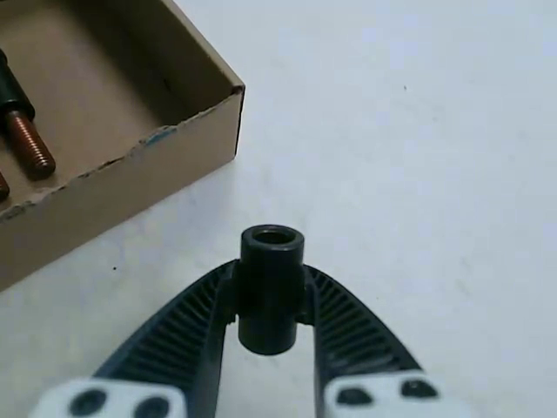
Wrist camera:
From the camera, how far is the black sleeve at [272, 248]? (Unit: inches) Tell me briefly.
The depth of the black sleeve at [272, 248] is 4.6in.
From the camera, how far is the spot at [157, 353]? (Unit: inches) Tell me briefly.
The depth of the spot at [157, 353] is 3.5in.
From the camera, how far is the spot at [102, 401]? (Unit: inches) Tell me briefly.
The depth of the spot at [102, 401] is 2.9in.
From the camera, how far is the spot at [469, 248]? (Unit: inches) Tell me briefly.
The depth of the spot at [469, 248] is 8.1in.
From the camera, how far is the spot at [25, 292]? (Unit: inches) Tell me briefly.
The depth of the spot at [25, 292] is 6.7in.
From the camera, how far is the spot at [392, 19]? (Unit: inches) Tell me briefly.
The depth of the spot at [392, 19] is 10.7in.
